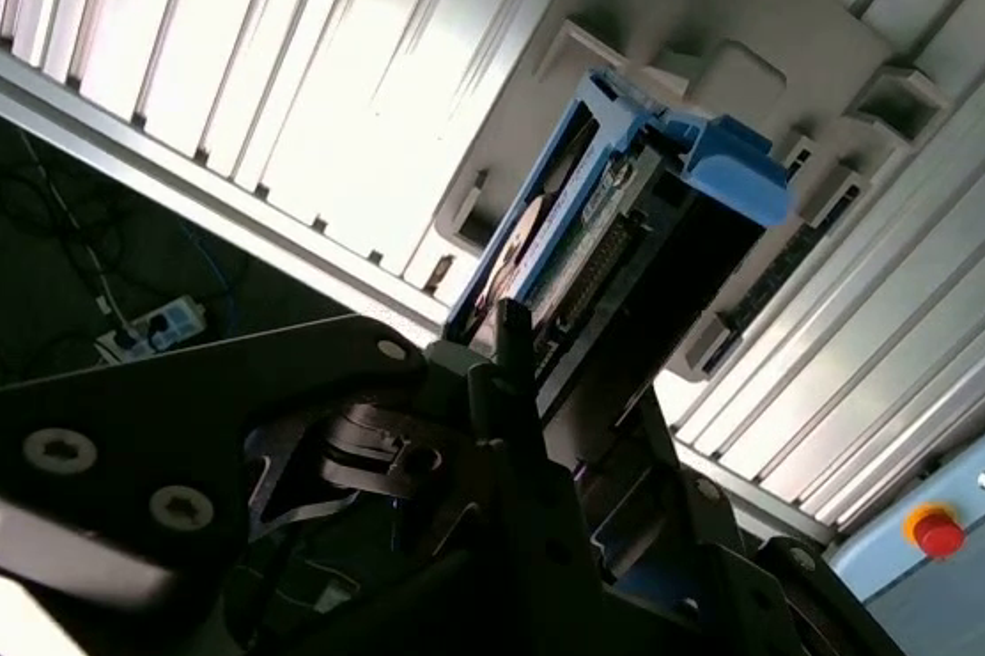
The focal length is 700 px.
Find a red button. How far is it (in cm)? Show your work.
Position in the image: (938, 534)
Opposite edges: (922, 519), (954, 552)
Size in the image = sqrt((954 - 922)^2 + (552 - 519)^2) = 46 px
Physical size ≈ 3.1 cm
Depth = focal length * physical size / size in the image = 700 * 3.1 / 46 = 47.2 cm
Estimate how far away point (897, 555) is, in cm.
50.5
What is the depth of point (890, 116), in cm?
37.3
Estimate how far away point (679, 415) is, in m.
0.50
